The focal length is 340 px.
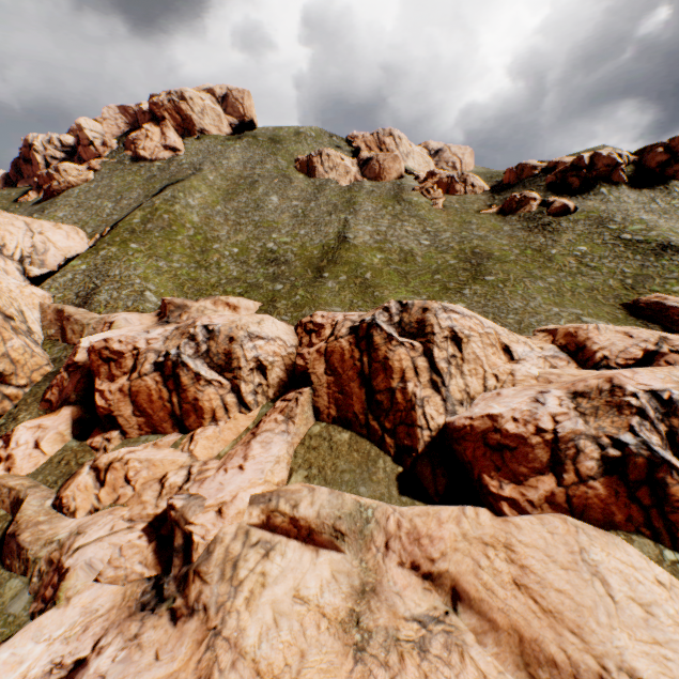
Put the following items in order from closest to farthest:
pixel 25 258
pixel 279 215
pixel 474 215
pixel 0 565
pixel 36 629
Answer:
pixel 36 629 < pixel 0 565 < pixel 25 258 < pixel 474 215 < pixel 279 215

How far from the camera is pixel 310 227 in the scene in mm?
59938

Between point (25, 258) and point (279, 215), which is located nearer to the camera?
point (25, 258)

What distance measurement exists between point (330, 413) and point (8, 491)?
75.5 ft

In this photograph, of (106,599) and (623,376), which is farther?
(623,376)

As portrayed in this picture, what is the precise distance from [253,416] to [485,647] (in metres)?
20.1

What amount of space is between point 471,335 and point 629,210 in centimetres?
4399

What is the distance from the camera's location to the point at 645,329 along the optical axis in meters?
28.8

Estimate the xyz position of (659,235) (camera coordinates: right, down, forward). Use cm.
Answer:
(4019, -1306, 4300)

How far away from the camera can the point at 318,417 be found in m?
26.7

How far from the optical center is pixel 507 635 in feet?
44.5

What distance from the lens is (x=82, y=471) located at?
23.8 meters

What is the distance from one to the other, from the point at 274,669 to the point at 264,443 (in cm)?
1319

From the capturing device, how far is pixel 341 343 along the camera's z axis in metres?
28.0

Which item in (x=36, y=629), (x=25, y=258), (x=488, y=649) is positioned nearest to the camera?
(x=488, y=649)

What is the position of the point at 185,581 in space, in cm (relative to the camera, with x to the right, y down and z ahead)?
(-725, 1136, 1609)

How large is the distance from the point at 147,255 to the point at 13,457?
107ft

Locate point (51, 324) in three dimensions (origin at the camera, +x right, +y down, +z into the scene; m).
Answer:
(-33.32, -1.74, 39.67)

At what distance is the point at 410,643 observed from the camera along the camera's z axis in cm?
1343

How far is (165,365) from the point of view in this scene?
27264 mm

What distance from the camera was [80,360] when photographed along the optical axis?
3139 centimetres

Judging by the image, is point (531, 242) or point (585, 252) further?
point (531, 242)

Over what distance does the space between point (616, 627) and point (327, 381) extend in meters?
19.9
